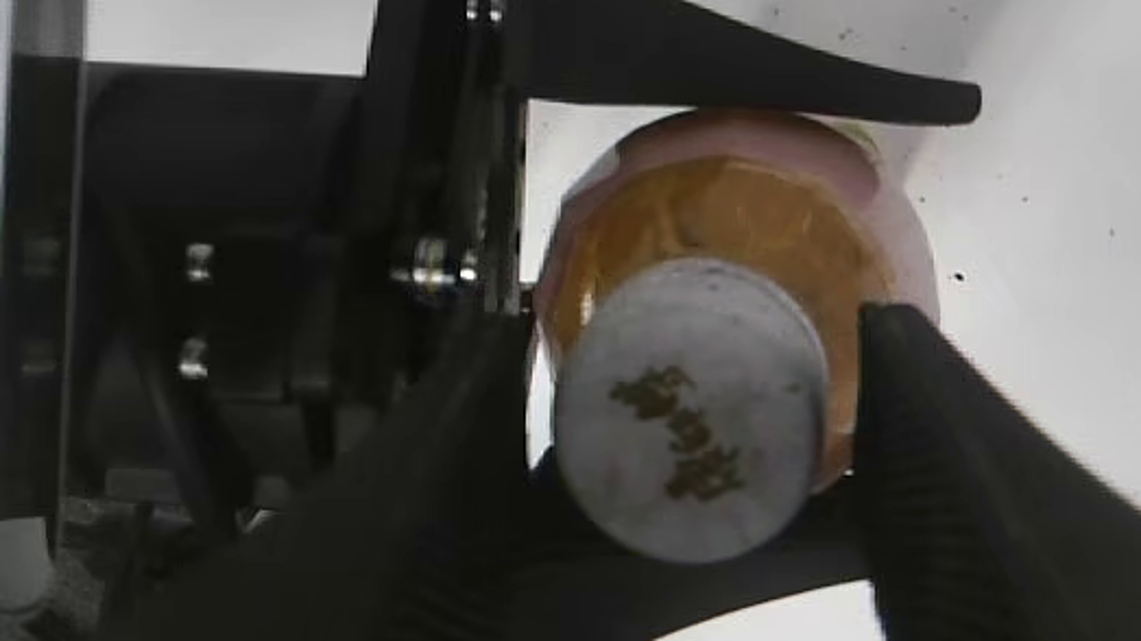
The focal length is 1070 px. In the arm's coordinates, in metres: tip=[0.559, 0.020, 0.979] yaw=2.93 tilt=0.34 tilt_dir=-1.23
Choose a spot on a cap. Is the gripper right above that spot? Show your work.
Cap: pixel (688, 415)
Going straight down, the gripper lands at: (693, 391)
Error right in the picture: about 0.002 m
Error up in the picture: about 0.002 m
Picture right, in the arm's axes = (cos(yaw), sin(yaw)) = (cos(2.93), sin(2.93)) = (-0.978, 0.210)
Picture up, in the arm's axes = (-sin(yaw), cos(yaw)) = (-0.210, -0.978)
Move = error right * picture right + error up * picture up = 0.002 * (-0.978, 0.210) + 0.002 * (-0.210, -0.978) = (-0.002, -0.002) m
Goal = tip + move = (0.559, 0.020) + (-0.002, -0.002) = (0.557, 0.018) m
Length of the move = sqrt((-0.002)^2 + (-0.002)^2) = 0.003 m
Lined up (within 0.02 m)? 0.003 < 0.02, so yes
